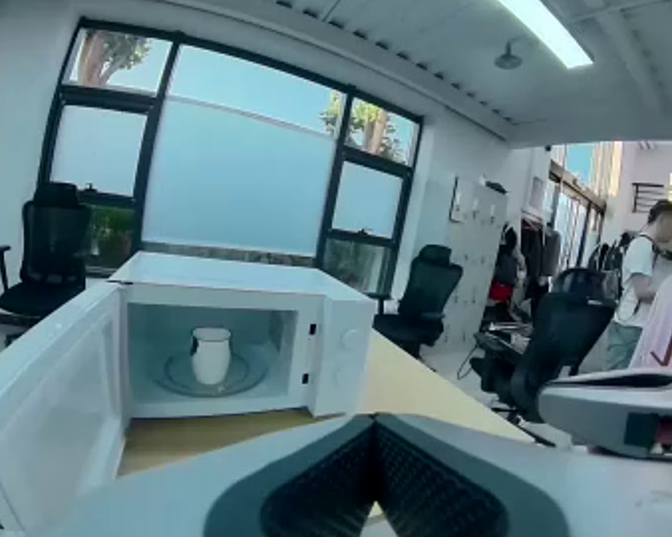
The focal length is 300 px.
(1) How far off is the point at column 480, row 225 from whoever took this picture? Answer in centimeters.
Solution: 277 centimetres.
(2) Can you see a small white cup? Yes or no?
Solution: Yes.
